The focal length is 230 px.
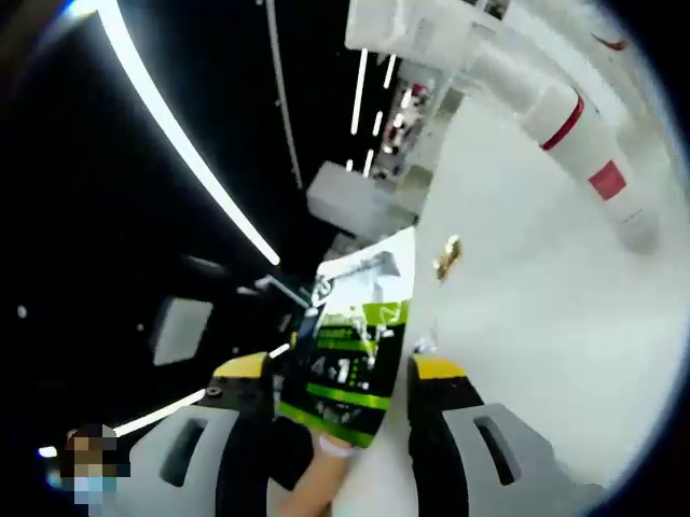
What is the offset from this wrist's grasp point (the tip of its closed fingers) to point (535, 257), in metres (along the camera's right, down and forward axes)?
(0.138, -0.055, 0.003)

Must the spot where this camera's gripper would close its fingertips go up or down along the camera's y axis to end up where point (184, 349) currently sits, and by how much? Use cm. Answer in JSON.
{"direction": "down", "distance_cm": 129.5}

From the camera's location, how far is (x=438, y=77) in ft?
7.931

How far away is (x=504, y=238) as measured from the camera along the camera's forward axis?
18.8 cm

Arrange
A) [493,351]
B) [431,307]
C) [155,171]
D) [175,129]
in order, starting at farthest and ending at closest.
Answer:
[155,171], [175,129], [431,307], [493,351]

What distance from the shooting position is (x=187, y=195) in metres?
2.026

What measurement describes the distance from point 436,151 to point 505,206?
2.314 metres

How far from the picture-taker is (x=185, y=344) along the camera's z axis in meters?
2.575

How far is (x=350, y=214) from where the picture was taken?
400.6cm

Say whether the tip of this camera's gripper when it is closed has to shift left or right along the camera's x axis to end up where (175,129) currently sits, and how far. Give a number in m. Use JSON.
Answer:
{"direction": "left", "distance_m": 1.339}

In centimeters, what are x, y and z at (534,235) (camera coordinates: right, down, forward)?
(15.8, -1.8, 13.9)

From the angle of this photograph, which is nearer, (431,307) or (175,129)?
(431,307)

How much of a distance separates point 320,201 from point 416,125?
89.11 inches

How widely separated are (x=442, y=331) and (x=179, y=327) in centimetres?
328.2

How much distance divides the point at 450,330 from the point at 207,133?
2758mm

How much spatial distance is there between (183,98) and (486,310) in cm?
260.8

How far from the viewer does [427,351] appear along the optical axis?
26.1 centimetres

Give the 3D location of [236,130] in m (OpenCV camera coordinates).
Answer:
(-1.296, -1.555, 2.271)

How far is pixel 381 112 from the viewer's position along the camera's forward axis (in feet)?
11.668

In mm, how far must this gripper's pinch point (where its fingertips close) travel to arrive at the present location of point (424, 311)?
246

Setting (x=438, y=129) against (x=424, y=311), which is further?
(x=438, y=129)

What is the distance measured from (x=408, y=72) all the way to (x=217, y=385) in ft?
13.589

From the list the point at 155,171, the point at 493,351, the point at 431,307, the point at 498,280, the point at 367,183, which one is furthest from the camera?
the point at 367,183

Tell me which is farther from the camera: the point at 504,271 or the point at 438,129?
the point at 438,129

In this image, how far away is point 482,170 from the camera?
301mm

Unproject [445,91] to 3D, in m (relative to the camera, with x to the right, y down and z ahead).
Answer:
(0.958, -1.550, 1.543)

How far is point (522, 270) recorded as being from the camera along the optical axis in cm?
14.3
